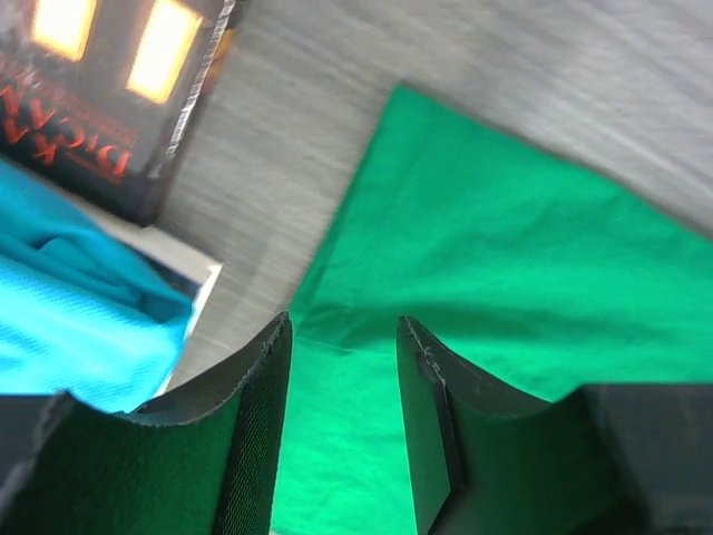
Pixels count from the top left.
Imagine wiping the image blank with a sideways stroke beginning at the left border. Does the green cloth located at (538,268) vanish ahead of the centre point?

No.

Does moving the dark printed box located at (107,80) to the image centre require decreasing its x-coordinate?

No.

